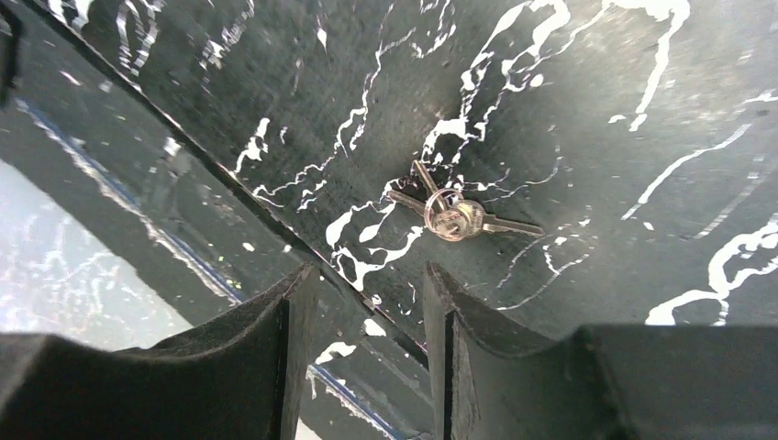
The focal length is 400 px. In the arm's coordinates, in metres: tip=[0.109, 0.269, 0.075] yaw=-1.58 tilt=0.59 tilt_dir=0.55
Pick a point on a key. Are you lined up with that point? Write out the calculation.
Key: pixel (451, 218)
Spot straight below the gripper: (414, 214)
Gap right in the picture ≈ 0.020 m
Gap up in the picture ≈ 0.002 m
Picture right, in the arm's axes = (cos(yaw), sin(yaw)) = (cos(-1.58), sin(-1.58)) = (-0.009, -1.000)
Picture up, in the arm's axes = (-sin(yaw), cos(yaw)) = (1.000, -0.009)
Move = gap right * picture right + gap up * picture up = 0.020 * (-0.009, -1.000) + 0.002 * (1.000, -0.009) = (0.002, -0.020) m
New position = tip + move = (0.109, 0.269) + (0.002, -0.020) = (0.111, 0.249) m
Distance to move = sqrt(0.002^2 + (-0.020)^2) = 0.02010 m
Lined up (within 0.02 m)? 0.02010 >= 0.02, so no
